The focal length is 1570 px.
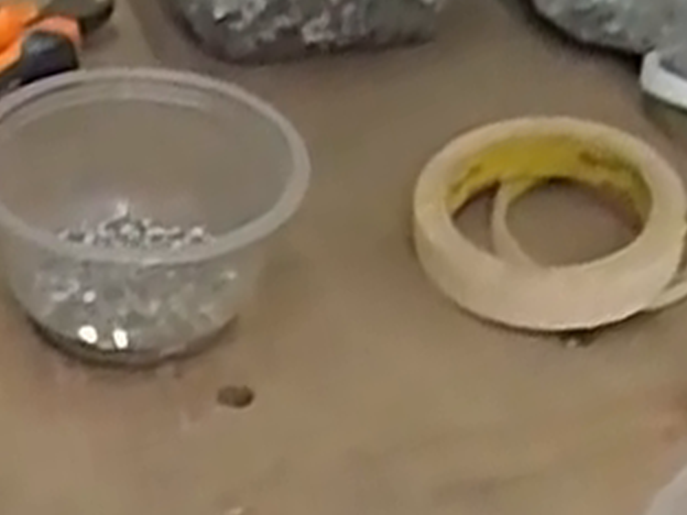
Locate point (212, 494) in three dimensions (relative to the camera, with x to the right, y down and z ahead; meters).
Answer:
(-0.042, 0.074, 0.500)

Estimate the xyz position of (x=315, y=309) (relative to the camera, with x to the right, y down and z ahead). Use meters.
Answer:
(-0.011, 0.019, 0.582)

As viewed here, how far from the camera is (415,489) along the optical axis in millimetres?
514

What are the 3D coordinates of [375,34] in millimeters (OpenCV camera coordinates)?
(14, -101, 704)

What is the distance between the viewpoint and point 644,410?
21.50 inches

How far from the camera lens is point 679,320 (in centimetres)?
58.8

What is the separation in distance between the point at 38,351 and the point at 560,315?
18.6 centimetres

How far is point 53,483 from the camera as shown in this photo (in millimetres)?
501

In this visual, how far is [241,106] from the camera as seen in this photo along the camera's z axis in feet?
1.879

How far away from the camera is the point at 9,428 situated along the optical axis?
0.519 meters

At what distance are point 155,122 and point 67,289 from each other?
0.236 feet

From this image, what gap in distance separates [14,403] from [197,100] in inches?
5.10

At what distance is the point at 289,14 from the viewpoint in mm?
681

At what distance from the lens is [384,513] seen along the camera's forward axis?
0.505m

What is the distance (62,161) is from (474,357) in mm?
164

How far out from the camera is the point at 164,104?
57.2 cm
